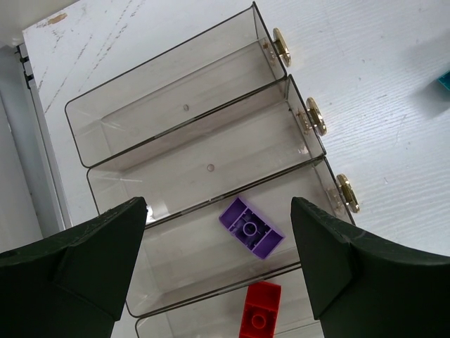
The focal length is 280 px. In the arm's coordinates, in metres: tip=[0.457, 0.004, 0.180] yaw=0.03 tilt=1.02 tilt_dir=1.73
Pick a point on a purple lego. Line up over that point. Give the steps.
Purple lego: at (252, 227)
Going straight down, the gripper lands at: (247, 203)
Offset right in the image: about 0.003 m
Offset up in the image: about -0.023 m
Image right, in the arm's axes = (cos(yaw), sin(yaw)) = (cos(0.03), sin(0.03)) = (1.000, 0.030)
Image up, in the arm's axes = (-sin(yaw), cos(yaw)) = (-0.030, 1.000)
Move = offset right * image right + offset up * image up = 0.003 * (1.000, 0.030) + (-0.023) * (-0.030, 1.000) = (0.004, -0.023) m
New position = tip + move = (0.457, 0.004) + (0.004, -0.023) = (0.461, -0.019) m
Length of the move = sqrt(0.004^2 + (-0.023)^2) = 0.023 m
Lined up to begin with (within 0.02 m)? 0.023 >= 0.02, so no
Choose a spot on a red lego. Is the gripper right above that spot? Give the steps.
Red lego: at (259, 311)
Going straight down, the gripper lands at: (247, 203)
Offset right in the image: about 0.009 m
Offset up in the image: about -0.101 m
Image right, in the arm's axes = (cos(yaw), sin(yaw)) = (cos(0.03), sin(0.03)) = (1.000, 0.030)
Image up, in the arm's axes = (-sin(yaw), cos(yaw)) = (-0.030, 1.000)
Move = offset right * image right + offset up * image up = 0.009 * (1.000, 0.030) + (-0.101) * (-0.030, 1.000) = (0.012, -0.101) m
New position = tip + move = (0.457, 0.004) + (0.012, -0.101) = (0.469, -0.097) m
Length of the move = sqrt(0.012^2 + (-0.101)^2) = 0.102 m
Lined up (within 0.02 m)? 0.102 >= 0.02, so no
